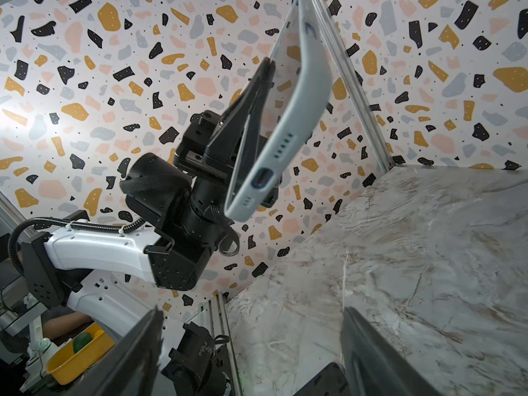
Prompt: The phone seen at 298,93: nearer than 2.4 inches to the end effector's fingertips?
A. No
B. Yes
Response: A. No

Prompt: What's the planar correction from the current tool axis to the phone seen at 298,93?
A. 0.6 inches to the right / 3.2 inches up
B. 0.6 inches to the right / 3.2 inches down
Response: A. 0.6 inches to the right / 3.2 inches up

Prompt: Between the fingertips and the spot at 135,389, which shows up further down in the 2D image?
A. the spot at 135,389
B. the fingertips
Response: A. the spot at 135,389

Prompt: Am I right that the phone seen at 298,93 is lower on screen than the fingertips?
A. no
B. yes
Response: A. no

